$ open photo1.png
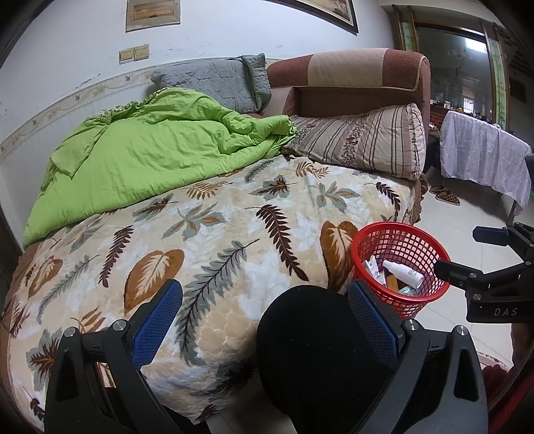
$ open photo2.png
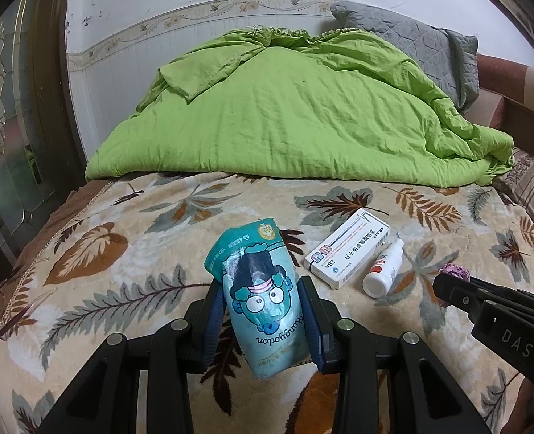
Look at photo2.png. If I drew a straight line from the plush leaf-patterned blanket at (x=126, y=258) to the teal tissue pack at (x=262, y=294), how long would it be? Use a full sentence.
The 3D distance between the plush leaf-patterned blanket at (x=126, y=258) and the teal tissue pack at (x=262, y=294) comes to 24.9 centimetres.
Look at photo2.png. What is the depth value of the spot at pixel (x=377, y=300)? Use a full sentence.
The scene depth at the spot at pixel (x=377, y=300) is 20.3 centimetres.
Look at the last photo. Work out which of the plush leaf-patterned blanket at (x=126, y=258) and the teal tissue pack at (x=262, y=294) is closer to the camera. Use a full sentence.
Of the plush leaf-patterned blanket at (x=126, y=258) and the teal tissue pack at (x=262, y=294), the shallower in depth is the teal tissue pack.
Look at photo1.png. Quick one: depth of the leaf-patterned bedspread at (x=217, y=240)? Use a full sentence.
As far as I can tell, the leaf-patterned bedspread at (x=217, y=240) is 39.7 centimetres from the camera.
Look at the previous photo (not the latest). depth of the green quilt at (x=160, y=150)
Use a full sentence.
The depth of the green quilt at (x=160, y=150) is 69.9 centimetres.
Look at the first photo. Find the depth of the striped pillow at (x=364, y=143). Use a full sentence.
Measured from the camera, the striped pillow at (x=364, y=143) is 65.2 centimetres away.
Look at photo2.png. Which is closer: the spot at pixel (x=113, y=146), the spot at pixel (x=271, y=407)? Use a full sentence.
Between the spot at pixel (x=271, y=407) and the spot at pixel (x=113, y=146), the nearer to the camera turns out to be the spot at pixel (x=271, y=407).
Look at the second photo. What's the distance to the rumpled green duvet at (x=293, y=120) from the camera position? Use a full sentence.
As far as I can tell, the rumpled green duvet at (x=293, y=120) is 44.8 centimetres from the camera.
